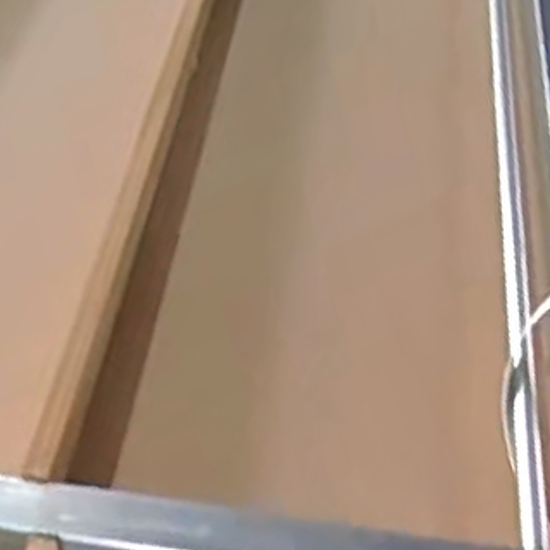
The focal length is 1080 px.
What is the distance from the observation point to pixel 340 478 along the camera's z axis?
782 mm

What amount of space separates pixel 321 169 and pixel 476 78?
21.7 cm

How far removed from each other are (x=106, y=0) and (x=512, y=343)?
1.949 feet

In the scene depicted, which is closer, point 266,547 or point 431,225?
point 266,547

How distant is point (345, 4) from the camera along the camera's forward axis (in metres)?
1.288

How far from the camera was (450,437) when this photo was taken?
2.682 feet

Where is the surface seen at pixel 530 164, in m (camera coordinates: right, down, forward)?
(0.245, -0.106, 1.054)

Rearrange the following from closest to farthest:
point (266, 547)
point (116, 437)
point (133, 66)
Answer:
1. point (266, 547)
2. point (116, 437)
3. point (133, 66)

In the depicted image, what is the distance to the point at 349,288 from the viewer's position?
0.913 metres

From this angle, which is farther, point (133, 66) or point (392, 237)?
point (133, 66)

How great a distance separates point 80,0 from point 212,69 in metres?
0.162

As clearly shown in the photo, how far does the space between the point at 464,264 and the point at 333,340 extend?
14.6 centimetres

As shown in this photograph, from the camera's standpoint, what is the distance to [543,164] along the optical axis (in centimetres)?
105.2

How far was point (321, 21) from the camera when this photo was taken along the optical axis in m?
1.259

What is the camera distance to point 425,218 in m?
0.988

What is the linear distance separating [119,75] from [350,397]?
429mm

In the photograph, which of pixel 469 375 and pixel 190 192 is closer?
pixel 469 375

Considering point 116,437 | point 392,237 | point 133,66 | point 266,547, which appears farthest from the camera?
point 133,66

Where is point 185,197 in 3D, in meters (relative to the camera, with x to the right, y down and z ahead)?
(-0.085, -0.073, 1.020)

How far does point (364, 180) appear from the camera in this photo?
3.410ft

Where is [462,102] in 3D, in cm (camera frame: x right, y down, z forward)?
(19.4, -17.8, 113.4)

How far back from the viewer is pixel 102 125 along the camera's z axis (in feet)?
3.361

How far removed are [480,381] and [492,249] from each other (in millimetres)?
150
